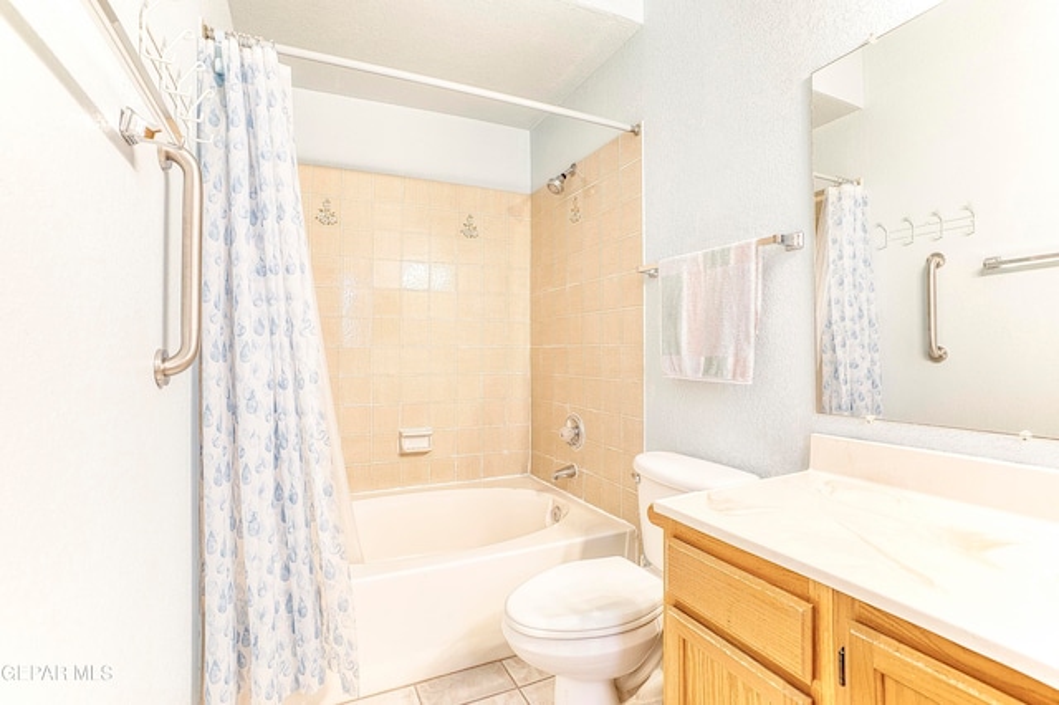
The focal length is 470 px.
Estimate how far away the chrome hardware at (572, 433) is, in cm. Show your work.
Edges: (572, 413), (572, 449)
Actual size ≈ 17.1 cm
Size in pixels = 449 − 413 = 36 px
Distance from the camera = focal length × actual size / size in pixels = 470 × 17.1 / 36 = 223.3 cm
